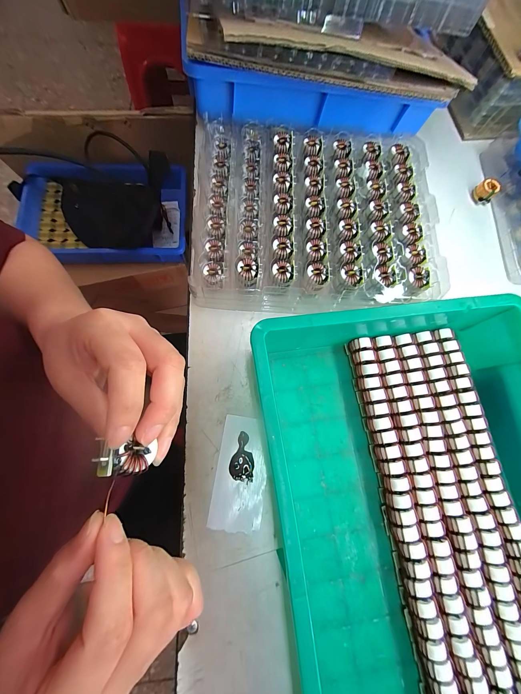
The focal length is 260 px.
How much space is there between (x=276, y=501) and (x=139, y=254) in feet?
1.875

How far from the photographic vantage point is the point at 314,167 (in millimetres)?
340

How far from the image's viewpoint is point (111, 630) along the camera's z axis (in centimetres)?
10.1

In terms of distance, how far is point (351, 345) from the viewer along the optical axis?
0.995ft

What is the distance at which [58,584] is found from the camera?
0.373ft

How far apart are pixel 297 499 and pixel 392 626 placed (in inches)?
5.83

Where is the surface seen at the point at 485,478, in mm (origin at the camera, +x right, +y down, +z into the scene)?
(239, 140, 272)

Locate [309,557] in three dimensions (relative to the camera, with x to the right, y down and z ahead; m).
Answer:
(0.051, 0.216, 0.263)

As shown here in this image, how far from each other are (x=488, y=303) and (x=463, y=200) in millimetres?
253

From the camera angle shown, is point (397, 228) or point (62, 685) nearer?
point (62, 685)

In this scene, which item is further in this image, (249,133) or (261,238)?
(249,133)

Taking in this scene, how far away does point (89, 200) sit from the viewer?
0.600 metres

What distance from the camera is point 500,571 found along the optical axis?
0.816 feet

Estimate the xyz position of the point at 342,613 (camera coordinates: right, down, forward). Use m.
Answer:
(0.081, 0.264, 0.253)

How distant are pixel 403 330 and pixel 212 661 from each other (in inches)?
15.11

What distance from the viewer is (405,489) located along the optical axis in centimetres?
26.1

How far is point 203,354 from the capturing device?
31.2 cm

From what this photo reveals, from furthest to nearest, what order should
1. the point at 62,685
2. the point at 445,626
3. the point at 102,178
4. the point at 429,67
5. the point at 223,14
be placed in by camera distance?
1. the point at 102,178
2. the point at 429,67
3. the point at 223,14
4. the point at 445,626
5. the point at 62,685

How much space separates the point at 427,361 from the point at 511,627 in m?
0.256

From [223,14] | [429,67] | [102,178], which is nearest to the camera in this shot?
[223,14]

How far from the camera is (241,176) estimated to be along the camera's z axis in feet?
1.112

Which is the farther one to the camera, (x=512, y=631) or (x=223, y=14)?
(x=223, y=14)

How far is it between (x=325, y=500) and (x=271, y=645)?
0.136 meters
